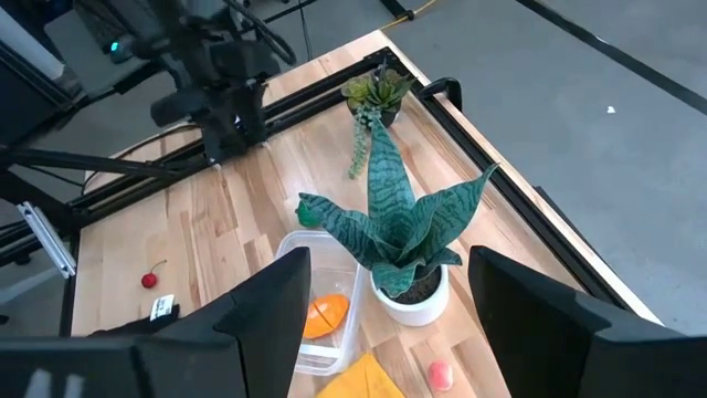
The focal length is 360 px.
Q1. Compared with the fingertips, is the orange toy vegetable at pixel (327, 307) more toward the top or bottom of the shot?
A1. Bottom.

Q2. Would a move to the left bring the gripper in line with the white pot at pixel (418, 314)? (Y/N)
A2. N.

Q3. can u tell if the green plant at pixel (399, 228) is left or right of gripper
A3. Right.

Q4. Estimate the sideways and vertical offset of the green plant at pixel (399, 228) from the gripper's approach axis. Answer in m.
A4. 0.032m right and 0.114m down.

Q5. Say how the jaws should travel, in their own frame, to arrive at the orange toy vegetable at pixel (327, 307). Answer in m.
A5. 0.056m left, 0.250m down and 0.305m forward.

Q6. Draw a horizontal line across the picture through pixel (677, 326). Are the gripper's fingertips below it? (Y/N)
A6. N.

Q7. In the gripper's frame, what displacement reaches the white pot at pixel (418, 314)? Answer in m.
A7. 0.058m right, 0.225m down and 0.260m forward.

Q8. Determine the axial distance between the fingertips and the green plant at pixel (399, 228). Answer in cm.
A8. 26.6cm.

